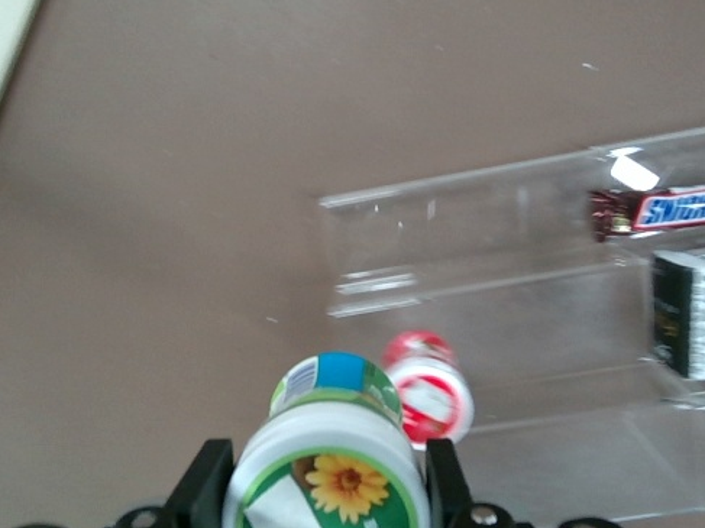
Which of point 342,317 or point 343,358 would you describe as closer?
point 343,358

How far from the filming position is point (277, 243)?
50.0 centimetres

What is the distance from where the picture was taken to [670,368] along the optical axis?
360mm

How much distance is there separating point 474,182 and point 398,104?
0.092 m

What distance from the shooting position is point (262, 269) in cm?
50.4

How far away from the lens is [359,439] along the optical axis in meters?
0.137

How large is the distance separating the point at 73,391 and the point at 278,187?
0.283m

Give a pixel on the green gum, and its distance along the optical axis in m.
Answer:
(326, 509), 0.137 m

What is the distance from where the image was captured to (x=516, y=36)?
456mm

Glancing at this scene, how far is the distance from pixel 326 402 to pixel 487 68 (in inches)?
15.31

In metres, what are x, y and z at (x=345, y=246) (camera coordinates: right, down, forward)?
(-0.006, -0.015, 0.495)

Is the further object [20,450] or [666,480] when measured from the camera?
[20,450]

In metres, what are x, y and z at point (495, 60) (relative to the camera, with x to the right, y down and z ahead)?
(0.119, -0.170, 0.460)

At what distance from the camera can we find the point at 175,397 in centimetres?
53.1

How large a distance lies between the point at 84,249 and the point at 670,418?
0.492 meters

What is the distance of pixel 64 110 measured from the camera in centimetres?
49.7

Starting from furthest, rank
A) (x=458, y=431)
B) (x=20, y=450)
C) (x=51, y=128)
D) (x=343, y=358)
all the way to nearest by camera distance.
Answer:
(x=20, y=450), (x=51, y=128), (x=458, y=431), (x=343, y=358)

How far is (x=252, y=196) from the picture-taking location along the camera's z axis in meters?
0.495
